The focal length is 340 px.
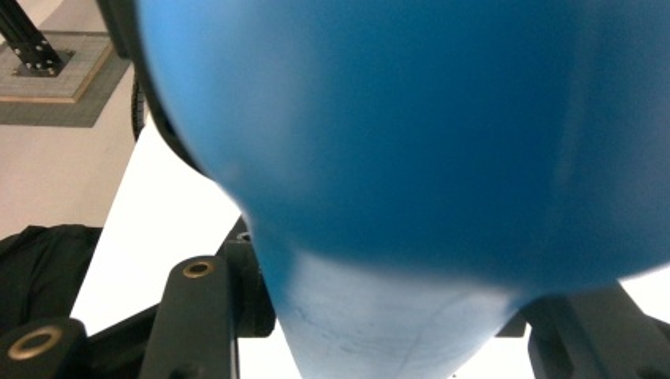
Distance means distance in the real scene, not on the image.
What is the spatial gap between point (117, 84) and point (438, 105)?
5.384ft

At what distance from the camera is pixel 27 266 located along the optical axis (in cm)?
34.7

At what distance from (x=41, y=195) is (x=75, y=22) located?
98.3 centimetres

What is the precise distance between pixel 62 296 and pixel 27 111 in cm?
132.1

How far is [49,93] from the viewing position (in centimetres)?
127.8

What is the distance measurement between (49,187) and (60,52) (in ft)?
2.374

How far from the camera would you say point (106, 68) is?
4.657 ft

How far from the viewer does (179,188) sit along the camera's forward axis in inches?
11.29

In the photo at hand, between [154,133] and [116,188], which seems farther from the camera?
[116,188]

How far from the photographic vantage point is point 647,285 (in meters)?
0.248

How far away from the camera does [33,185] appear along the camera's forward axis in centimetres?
106.7

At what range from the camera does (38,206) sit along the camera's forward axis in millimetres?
1022

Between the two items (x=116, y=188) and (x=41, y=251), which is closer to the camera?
(x=41, y=251)

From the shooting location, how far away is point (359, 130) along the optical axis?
0.120 feet

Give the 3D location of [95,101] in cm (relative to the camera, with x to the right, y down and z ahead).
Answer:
(-91.1, -33.3, 130.0)

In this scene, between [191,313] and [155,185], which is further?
[155,185]

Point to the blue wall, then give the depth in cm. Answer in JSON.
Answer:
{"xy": [411, 135], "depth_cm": 3.6}

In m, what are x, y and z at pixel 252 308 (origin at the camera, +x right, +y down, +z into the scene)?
(-0.019, 0.028, 0.079)
